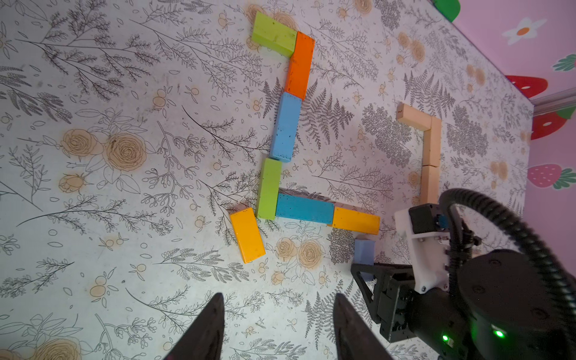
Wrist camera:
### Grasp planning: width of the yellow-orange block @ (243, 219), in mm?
I'd estimate 28 millimeters.

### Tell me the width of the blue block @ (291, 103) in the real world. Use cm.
That'd be about 3.1 centimeters.

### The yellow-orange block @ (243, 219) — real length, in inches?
About 2.3 inches.

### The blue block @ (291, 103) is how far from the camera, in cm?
Maybe 27.8 centimeters.

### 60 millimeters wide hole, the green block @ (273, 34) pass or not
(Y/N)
Y

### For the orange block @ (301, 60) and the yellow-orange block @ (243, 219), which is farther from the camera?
Farther: the orange block

